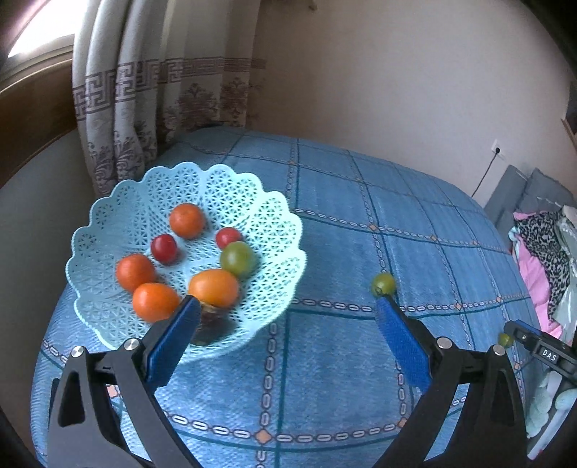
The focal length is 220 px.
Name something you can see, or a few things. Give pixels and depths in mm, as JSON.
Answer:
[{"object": "green tomato", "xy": [383, 284], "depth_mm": 216}, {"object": "pale blue lattice basket", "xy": [108, 216], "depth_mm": 178}]

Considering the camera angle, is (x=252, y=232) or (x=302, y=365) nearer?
(x=302, y=365)

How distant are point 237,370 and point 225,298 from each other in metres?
0.06

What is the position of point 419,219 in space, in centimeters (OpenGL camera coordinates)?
(23.8, 3.0, -34.9)

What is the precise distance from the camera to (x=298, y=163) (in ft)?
1.26

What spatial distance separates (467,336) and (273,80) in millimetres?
1166

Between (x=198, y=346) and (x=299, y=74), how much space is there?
44.59 inches

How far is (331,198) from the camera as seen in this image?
1.088 ft

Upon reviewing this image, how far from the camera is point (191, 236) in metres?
0.22

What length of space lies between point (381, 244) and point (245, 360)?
22.8 centimetres

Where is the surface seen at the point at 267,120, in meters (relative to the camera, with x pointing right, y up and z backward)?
(-0.104, 0.596, -1.033)

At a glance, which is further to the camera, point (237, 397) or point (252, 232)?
point (252, 232)

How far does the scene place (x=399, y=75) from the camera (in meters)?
0.79

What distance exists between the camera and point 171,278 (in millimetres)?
191

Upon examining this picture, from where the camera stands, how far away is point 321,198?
326mm

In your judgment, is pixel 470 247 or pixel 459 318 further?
pixel 470 247

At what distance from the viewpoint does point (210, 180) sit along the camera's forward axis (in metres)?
0.25

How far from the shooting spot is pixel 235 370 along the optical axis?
151mm
